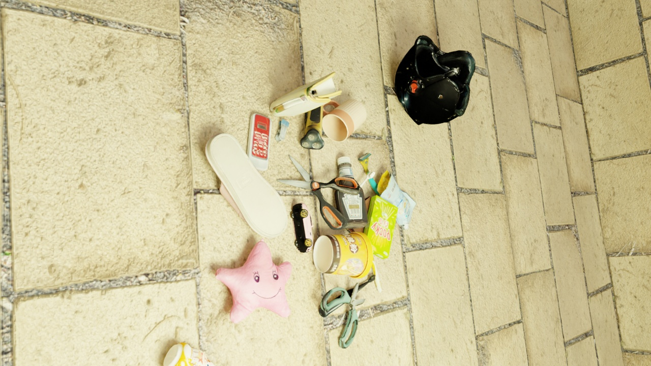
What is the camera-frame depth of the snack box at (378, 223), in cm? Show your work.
Edge pixels: (384, 199), (375, 255)
Real size across the line of sight ≈ 15.3 cm
Size in the image = √((384 − 375)² + (255 − 199)²) = 57 px
Focal length ≈ 470 px
Distance = focal length × real size / size in the image = 470 × 15.3 / 57 = 126.2 cm
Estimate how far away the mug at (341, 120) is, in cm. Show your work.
Edge pixels: (325, 134), (364, 105)
Real size across the line of sight ≈ 13.2 cm
Size in the image = √((364 − 325)² + (134 − 105)²) = 49 px
Distance = focal length × real size / size in the image = 470 × 13.2 / 49 = 126.6 cm
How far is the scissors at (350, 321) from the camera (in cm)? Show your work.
Edge pixels: (358, 283), (341, 348)
Real size across the line of sight ≈ 16.8 cm
Size in the image = √((358 − 341)² + (348 − 283)²) = 67 px
Distance = focal length × real size / size in the image = 470 × 16.8 / 67 = 117.9 cm
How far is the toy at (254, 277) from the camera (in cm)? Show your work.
Edge pixels: (263, 241), (232, 322)
Real size across the line of sight ≈ 18.9 cm
Size in the image = √((263 − 232)² + (322 − 241)²) = 87 px
Distance = focal length × real size / size in the image = 470 × 18.9 / 87 = 102.1 cm
